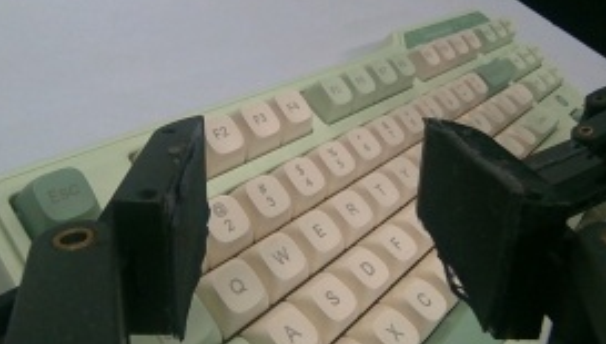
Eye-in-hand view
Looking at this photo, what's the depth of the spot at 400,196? Estimated at 195 mm.
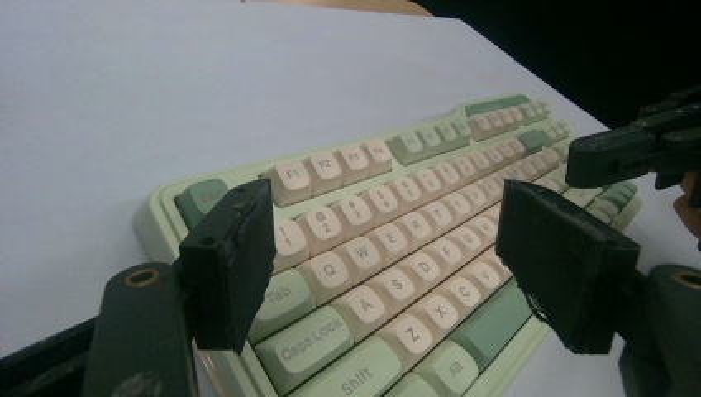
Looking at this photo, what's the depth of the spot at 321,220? Estimated at 152 mm.
